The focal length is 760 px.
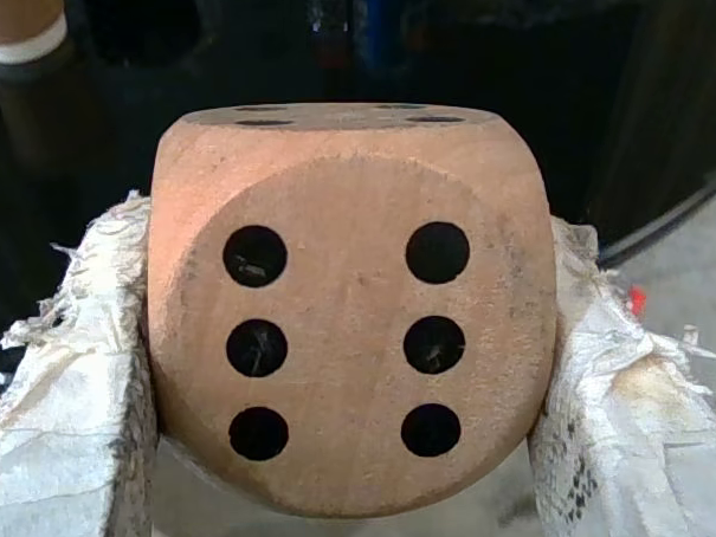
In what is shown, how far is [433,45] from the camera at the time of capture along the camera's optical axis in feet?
1.55

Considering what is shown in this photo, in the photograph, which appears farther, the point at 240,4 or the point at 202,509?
the point at 202,509

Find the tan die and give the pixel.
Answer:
(349, 308)

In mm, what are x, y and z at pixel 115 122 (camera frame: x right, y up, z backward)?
(-143, 86, -433)

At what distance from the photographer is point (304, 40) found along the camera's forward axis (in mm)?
477

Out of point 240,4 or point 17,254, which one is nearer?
point 17,254

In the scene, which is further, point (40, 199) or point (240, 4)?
point (240, 4)

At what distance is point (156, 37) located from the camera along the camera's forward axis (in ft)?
1.59

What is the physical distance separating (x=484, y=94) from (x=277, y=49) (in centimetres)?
13.1

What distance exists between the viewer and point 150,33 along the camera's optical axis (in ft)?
1.59

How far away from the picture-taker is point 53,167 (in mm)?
411

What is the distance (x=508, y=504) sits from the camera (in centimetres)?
73.1

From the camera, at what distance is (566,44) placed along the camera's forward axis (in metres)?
0.47

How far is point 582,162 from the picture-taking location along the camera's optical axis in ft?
1.35

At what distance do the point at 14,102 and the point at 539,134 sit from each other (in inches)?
12.22

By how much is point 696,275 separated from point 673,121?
51.7 cm

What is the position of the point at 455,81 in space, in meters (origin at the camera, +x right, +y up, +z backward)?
(0.055, 0.109, -0.452)

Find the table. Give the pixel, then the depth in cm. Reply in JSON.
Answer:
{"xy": [692, 114], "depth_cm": 43.2}

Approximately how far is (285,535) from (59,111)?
45.4 cm
